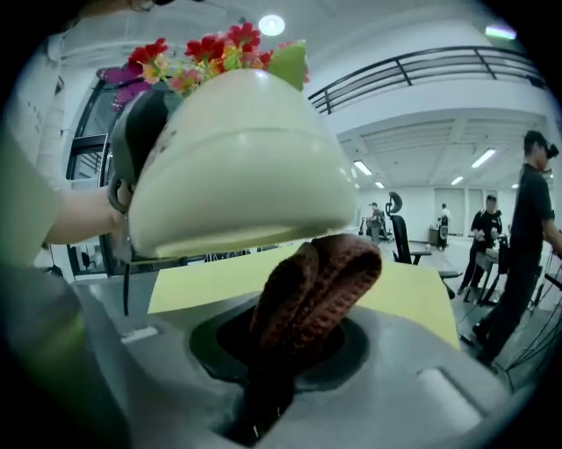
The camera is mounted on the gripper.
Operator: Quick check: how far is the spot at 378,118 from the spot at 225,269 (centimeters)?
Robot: ~252.3 cm
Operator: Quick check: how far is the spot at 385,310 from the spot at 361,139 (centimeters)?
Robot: ~305.9 cm
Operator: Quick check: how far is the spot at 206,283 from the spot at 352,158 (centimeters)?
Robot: ~414.7 cm
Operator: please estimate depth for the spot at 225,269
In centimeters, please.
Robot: ~63.3 cm
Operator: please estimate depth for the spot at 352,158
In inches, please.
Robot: ~127.3 in
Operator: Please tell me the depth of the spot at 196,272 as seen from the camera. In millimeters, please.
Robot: ~580 mm
